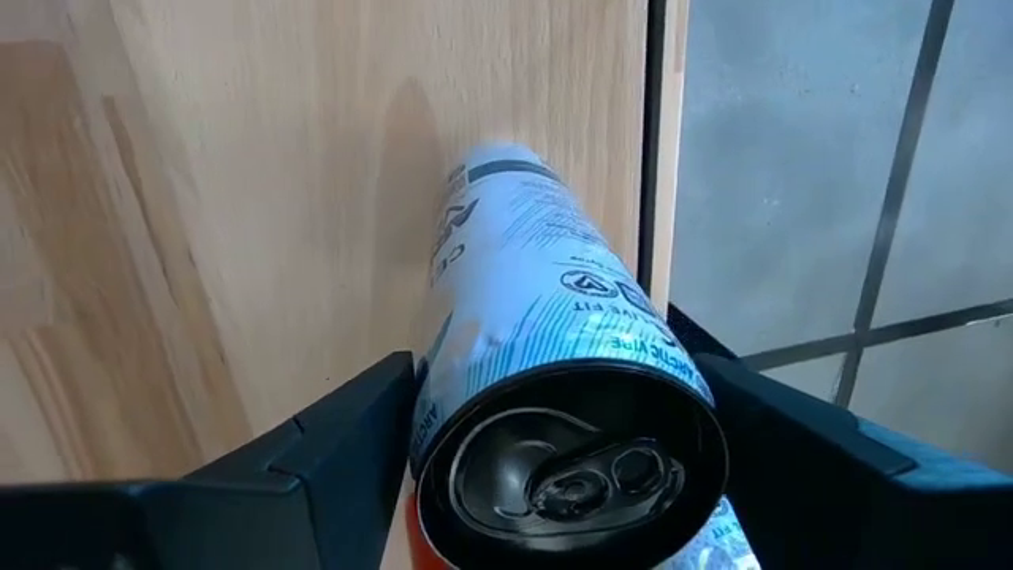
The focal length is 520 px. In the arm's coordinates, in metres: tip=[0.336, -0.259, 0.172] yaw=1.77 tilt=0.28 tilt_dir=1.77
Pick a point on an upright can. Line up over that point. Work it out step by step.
Upright can: pixel (538, 301)
Going straight down, the gripper lands at: (565, 373)
Error right in the picture ~ -0.010 m
Error up in the picture ~ 0.020 m
Picture right, in the arm's axes = (cos(yaw), sin(yaw)) = (cos(1.77), sin(1.77)) = (-0.198, 0.980)
Picture up, in the arm's axes = (-sin(yaw), cos(yaw)) = (-0.980, -0.198)
Move = error right * picture right + error up * picture up = -0.010 * (-0.198, 0.980) + 0.020 * (-0.980, -0.198) = (-0.018, -0.014) m
Goal = tip + move = (0.336, -0.259) + (-0.018, -0.014) = (0.318, -0.273) m
Length of the move = sqrt((-0.018)**2 + (-0.014)**2) = 0.023 m
Already lined up (within 0.02 m)? 0.023 >= 0.02, so no
